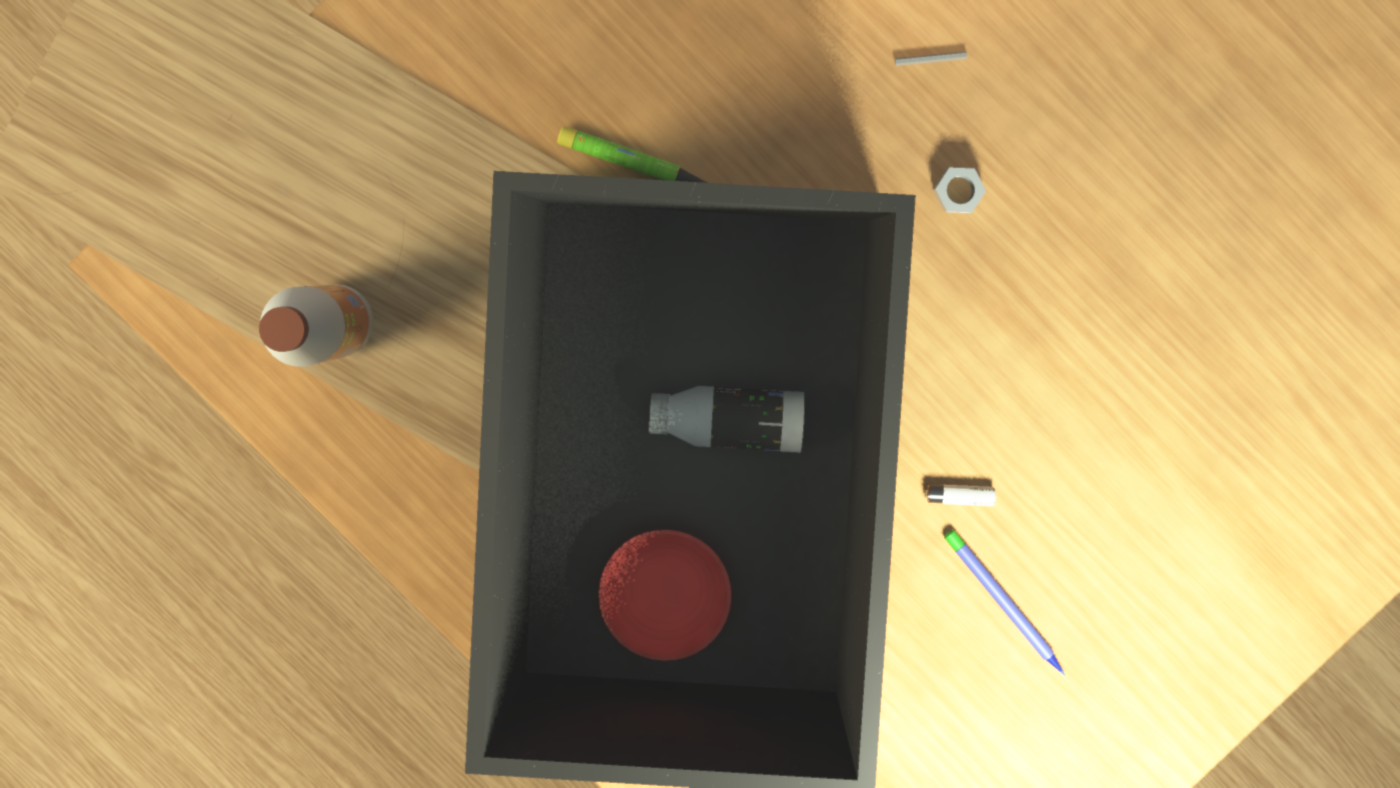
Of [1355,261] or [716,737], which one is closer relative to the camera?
[716,737]

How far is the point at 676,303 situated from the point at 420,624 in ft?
2.763

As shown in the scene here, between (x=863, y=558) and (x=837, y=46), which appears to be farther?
(x=837, y=46)

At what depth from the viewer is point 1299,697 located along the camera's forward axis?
6.335 feet

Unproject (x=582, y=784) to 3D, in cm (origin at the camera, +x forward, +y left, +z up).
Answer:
(195.5, 13.9, -46.2)

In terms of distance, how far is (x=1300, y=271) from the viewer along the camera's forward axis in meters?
1.233

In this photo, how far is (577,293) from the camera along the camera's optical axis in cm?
123.9

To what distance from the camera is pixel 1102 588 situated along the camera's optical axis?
4.117ft

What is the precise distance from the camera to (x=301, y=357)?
1.127 m

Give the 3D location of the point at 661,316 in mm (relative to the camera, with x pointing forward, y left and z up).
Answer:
(1239, 29, 58)

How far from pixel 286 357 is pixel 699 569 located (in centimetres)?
34.4

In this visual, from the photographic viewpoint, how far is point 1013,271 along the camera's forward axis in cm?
123.7

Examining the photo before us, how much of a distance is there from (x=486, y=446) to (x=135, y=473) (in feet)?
3.443

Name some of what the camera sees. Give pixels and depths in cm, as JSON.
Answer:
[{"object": "nut", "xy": [973, 182], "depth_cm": 121.5}, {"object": "bowl", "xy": [665, 595], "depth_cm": 125.2}]

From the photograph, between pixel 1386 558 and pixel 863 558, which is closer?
pixel 863 558

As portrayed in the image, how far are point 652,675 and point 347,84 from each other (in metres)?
0.501

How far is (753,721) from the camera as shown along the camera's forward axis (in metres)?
1.164

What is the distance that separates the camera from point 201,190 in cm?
124.1
